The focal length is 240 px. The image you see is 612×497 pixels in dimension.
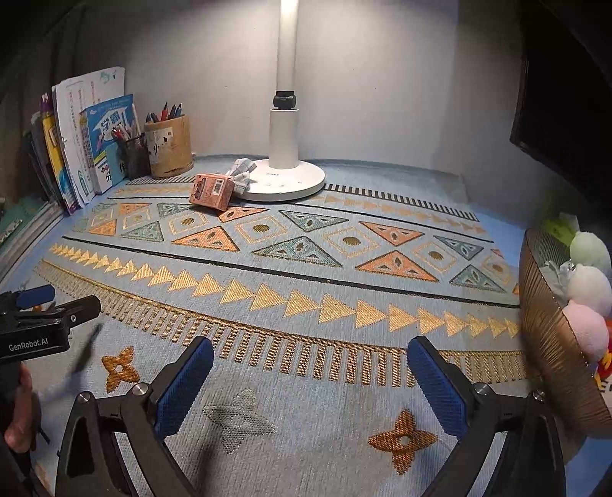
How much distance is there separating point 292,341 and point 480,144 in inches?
18.66

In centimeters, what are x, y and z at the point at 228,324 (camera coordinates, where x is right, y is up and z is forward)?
(-6.0, -3.9, 16.5)

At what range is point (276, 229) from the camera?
0.845ft

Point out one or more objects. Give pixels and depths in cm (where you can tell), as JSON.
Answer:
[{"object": "crumpled checked cloth", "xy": [241, 172], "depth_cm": 29.3}, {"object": "small orange box", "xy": [211, 190], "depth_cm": 26.8}, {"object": "plush toys", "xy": [587, 291]}, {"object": "woven basket", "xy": [554, 343]}]

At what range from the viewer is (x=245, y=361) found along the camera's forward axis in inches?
5.68

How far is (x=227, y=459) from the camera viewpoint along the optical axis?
9.5cm

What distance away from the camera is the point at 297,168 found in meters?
0.365

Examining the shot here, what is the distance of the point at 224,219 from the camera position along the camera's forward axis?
27.0 cm

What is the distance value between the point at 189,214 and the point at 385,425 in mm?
312

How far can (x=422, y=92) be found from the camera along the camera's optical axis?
0.941 feet

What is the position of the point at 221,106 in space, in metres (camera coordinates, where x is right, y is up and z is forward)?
(-0.173, 0.326, 0.361)

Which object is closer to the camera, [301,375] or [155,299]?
[301,375]

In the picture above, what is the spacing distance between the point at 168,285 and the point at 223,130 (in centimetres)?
36.7

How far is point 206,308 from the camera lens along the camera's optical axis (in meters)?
0.173

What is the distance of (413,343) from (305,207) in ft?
0.769

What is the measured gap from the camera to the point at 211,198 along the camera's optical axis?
0.268 metres

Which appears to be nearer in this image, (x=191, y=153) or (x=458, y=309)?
(x=458, y=309)

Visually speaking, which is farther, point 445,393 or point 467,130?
point 467,130
